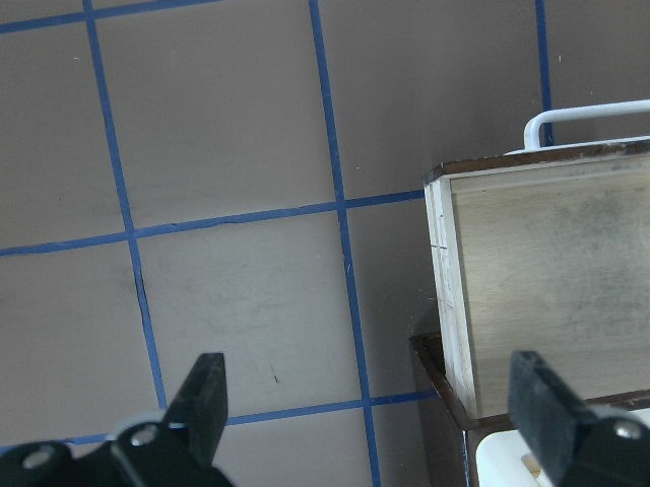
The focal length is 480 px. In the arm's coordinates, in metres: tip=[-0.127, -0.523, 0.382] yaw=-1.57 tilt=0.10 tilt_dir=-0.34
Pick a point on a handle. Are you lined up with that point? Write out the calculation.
Handle: at (533, 127)
Spot straight below the gripper: (340, 237)
Error right in the picture ≈ 0.154 m
Error up in the picture ≈ 0.103 m
Picture right, in the arm's axes = (cos(yaw), sin(yaw)) = (cos(-1.57), sin(-1.57)) = (0.001, -1.000)
Picture up, in the arm's axes = (-sin(yaw), cos(yaw)) = (1.000, 0.001)
Move = error right × picture right + error up × picture up = 0.154 × (0.001, -1.000) + 0.103 × (1.000, 0.001) = (0.103, -0.154) m
Target = tip + move = (-0.127, -0.523) + (0.103, -0.154) = (-0.024, -0.677) m
Length of the move = √(0.103² + (-0.154)²) = 0.185 m
Lined up (within 0.02 m)? 0.185 ≥ 0.02, so no
